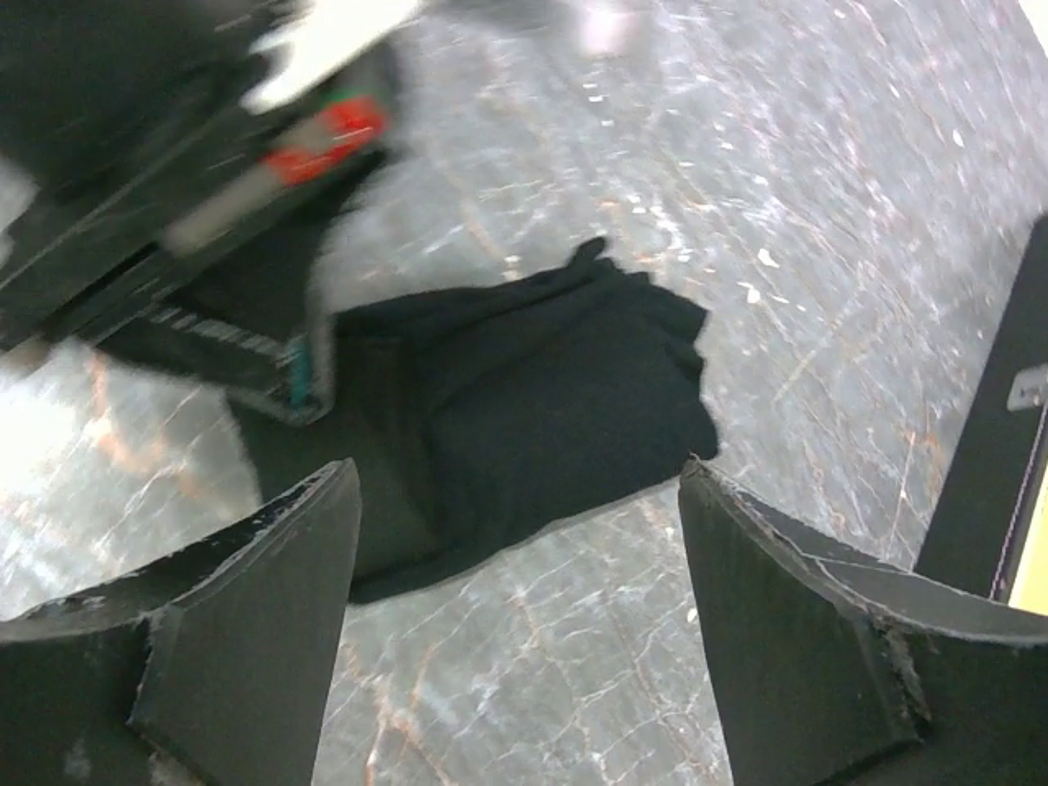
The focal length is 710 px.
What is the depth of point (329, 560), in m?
0.124
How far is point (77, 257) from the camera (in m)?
0.135
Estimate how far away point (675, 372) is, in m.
0.308
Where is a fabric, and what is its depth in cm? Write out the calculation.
Position in the image: (518, 413)
Opposite edges: (435, 291), (541, 527)
Apparent size = sqrt((541 - 435)^2 + (527 - 291)^2) = 259 px
Actual size: about 10.2 cm
Distance = focal length * actual size / apparent size = 710 * 10.2 / 259 = 28.0 cm
